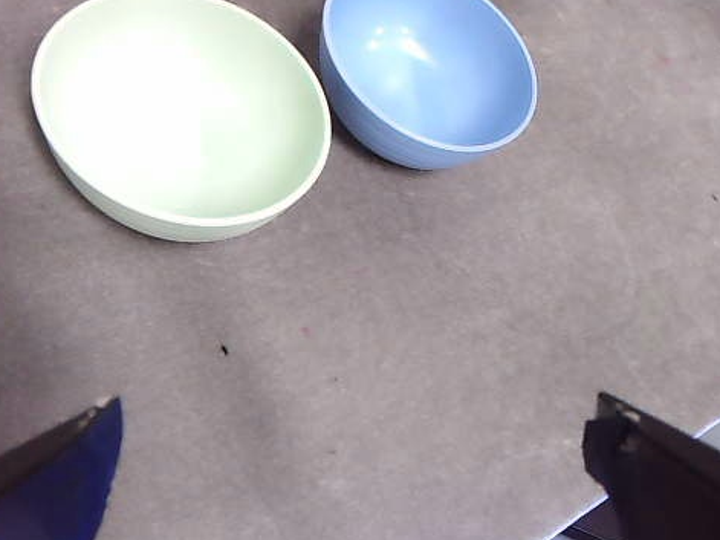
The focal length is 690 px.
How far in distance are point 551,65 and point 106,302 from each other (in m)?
0.374

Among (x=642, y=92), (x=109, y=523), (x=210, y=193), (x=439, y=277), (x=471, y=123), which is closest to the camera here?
(x=109, y=523)

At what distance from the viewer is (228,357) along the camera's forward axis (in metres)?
0.337

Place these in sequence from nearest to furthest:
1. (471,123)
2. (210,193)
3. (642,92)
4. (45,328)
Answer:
(45,328)
(210,193)
(471,123)
(642,92)

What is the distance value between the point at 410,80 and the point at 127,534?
39.6 centimetres

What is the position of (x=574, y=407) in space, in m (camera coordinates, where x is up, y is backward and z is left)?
(-0.079, -0.396, -0.122)

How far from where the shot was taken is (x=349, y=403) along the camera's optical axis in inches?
13.72

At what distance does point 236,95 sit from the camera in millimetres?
384

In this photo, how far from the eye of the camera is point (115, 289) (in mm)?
333

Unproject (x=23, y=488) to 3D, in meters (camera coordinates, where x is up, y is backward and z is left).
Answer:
(-0.025, -0.080, 0.039)

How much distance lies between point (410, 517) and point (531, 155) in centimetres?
26.3

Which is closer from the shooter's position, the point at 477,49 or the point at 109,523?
the point at 109,523

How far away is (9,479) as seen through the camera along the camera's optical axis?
0.079m

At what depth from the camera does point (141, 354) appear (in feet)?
1.060

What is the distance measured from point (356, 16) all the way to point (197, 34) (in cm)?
10.5

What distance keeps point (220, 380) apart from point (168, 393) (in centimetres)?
2.5

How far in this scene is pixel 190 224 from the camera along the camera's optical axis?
298 mm

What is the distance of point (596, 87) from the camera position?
537mm

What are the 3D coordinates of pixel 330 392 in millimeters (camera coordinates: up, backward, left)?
(-62, -348, 15)

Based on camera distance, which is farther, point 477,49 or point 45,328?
point 477,49

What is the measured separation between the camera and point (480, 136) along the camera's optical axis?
0.419 meters

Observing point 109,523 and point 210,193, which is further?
point 210,193

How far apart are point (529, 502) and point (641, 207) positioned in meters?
0.241
